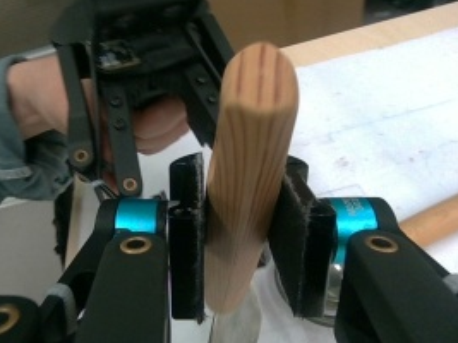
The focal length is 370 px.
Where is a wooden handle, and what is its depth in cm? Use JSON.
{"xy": [259, 95], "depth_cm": 7.1}
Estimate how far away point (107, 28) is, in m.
0.16
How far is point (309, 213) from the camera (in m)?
0.07
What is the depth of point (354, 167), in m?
0.32
